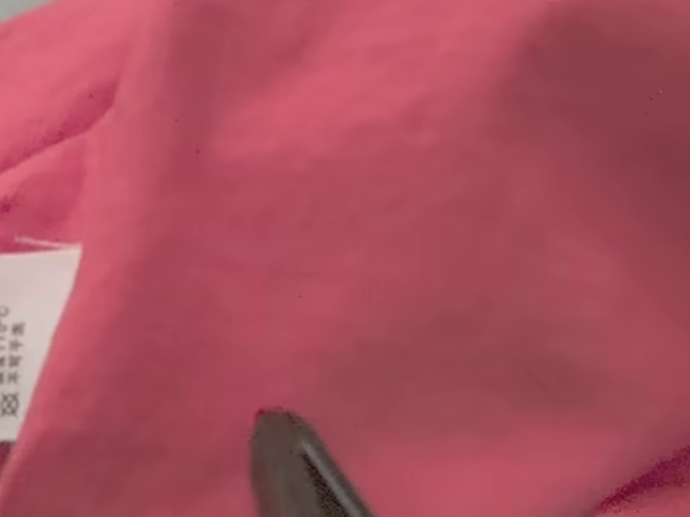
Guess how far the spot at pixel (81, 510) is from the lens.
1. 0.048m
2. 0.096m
2
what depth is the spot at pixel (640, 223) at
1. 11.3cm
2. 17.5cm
1
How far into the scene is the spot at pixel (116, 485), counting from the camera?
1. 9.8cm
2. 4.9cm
1
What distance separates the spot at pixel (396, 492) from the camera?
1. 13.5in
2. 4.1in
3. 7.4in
2
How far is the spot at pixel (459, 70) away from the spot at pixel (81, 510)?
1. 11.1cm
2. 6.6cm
2
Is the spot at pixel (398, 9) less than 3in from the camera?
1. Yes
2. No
2
